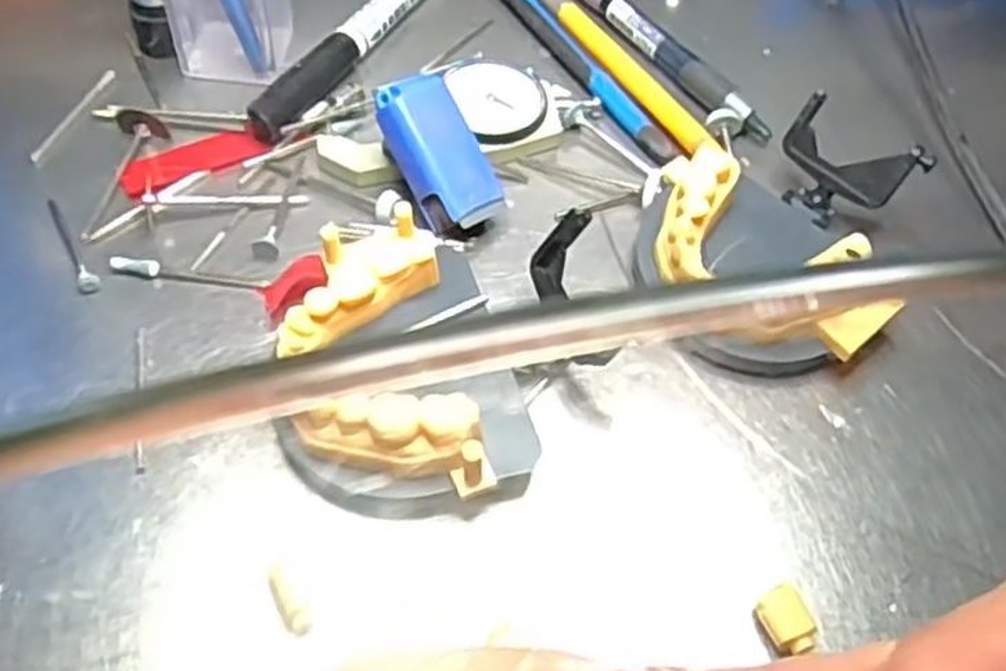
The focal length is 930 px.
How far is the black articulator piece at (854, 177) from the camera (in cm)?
29.2
